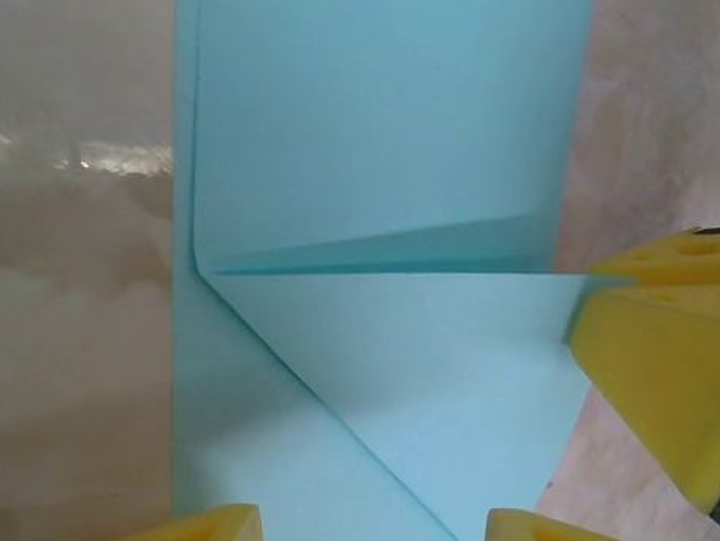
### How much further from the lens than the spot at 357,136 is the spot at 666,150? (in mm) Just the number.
87

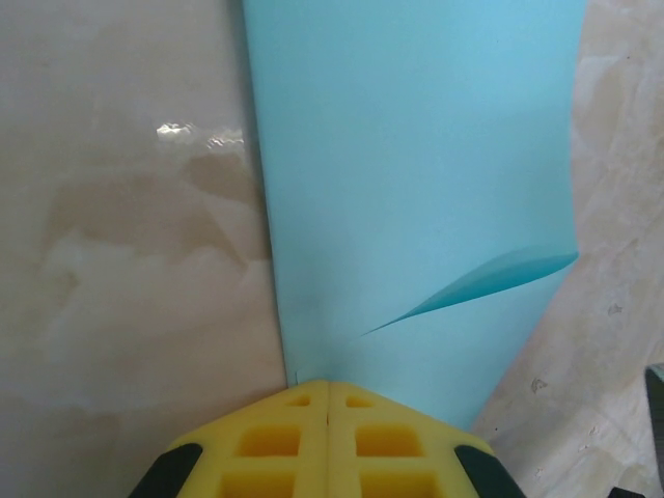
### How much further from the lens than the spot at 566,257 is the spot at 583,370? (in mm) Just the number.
35

